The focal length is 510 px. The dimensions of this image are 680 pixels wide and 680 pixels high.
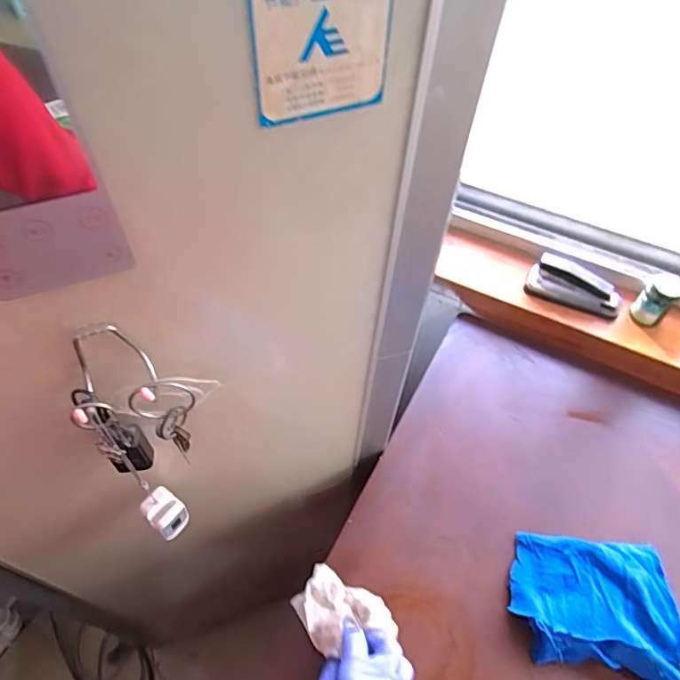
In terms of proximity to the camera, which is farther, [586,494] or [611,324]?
[611,324]

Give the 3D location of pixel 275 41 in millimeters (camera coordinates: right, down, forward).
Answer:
(-28, -128, 219)

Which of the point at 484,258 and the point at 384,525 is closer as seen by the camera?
the point at 384,525

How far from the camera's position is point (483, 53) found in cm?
27.4

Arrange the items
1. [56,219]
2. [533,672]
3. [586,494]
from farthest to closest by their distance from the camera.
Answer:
[586,494]
[533,672]
[56,219]

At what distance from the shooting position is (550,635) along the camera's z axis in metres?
0.535

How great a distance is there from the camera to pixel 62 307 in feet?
0.939

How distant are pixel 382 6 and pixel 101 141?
0.506ft

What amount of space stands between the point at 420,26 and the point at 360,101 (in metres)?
0.042

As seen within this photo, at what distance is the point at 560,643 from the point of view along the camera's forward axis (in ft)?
1.760

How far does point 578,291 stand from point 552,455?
0.825 ft

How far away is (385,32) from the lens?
0.239 meters

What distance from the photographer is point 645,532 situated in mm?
617

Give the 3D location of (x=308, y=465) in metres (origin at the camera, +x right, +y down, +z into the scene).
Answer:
(-0.040, 0.154, 0.619)

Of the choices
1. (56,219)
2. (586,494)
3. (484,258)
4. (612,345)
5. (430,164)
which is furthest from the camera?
(484,258)

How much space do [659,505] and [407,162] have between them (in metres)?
0.563

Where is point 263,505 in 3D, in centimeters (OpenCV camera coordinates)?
(-10.3, 22.2, 67.1)

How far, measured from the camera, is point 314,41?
0.227 metres

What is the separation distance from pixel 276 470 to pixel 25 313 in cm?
37.7

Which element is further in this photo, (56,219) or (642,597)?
(642,597)

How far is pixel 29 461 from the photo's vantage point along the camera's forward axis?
0.391m

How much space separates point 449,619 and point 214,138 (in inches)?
21.45

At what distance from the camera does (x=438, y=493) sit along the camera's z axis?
2.118ft
